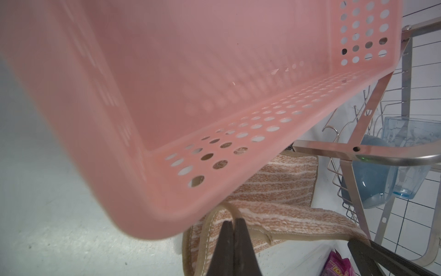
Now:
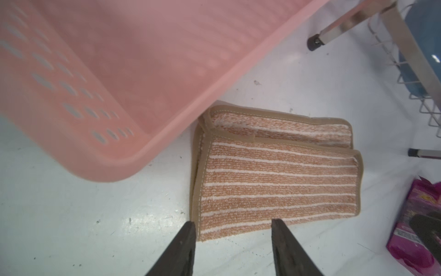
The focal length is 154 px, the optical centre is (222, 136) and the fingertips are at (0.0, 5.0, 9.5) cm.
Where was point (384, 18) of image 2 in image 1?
[341, 162]
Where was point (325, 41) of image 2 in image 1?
[296, 150]
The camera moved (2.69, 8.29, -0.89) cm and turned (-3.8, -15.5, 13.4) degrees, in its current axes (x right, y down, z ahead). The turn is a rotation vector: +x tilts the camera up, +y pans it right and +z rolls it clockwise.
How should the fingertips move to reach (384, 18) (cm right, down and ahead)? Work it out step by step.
Same point in image 1: (341, 162)
Lens distortion: small, but non-square pixels can throw off triangulation
Depth by eye ≈ 14.1 cm
Right of the camera ≈ 14.9 cm
Down from the camera ≈ -10.1 cm
From the fingertips = (right, down, depth) − fingertips = (14.9, -10.1, 14.1) − (0.0, 5.0, 9.5) = (14.9, -15.1, 4.6) cm
Would closing now pinch that exact spot? no
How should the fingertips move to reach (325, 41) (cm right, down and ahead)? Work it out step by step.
Same point in image 1: (296, 150)
Lens distortion: small, but non-square pixels can throw off triangulation
Depth by eye ≈ 18.6 cm
Right of the camera ≈ 12.4 cm
Down from the camera ≈ -10.8 cm
From the fingertips = (right, down, depth) − fingertips = (12.4, -10.8, 18.6) − (0.0, 5.0, 9.5) = (12.4, -15.8, 9.1) cm
Would closing now pinch that exact spot? no
